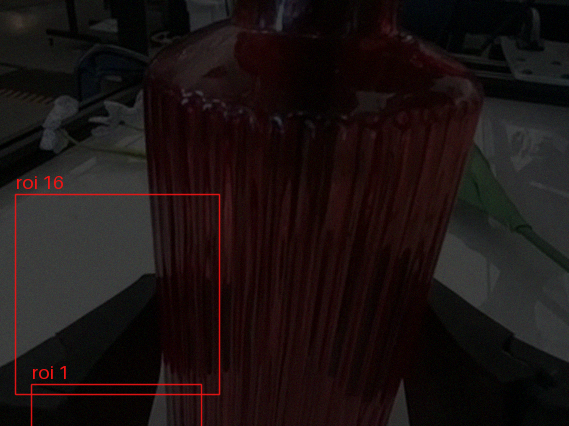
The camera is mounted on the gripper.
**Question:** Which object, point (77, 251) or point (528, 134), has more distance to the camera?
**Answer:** point (528, 134)

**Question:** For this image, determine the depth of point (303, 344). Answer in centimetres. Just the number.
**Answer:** 7.9

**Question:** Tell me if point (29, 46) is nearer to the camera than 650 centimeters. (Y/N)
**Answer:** Y.

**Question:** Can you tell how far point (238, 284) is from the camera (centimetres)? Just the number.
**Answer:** 7.5

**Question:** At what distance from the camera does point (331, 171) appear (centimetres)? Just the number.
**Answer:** 6.4

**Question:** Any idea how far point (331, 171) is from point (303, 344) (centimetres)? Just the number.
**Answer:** 3.1

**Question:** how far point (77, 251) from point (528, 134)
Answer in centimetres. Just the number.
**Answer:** 32.9

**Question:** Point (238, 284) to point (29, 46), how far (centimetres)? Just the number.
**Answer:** 422.4

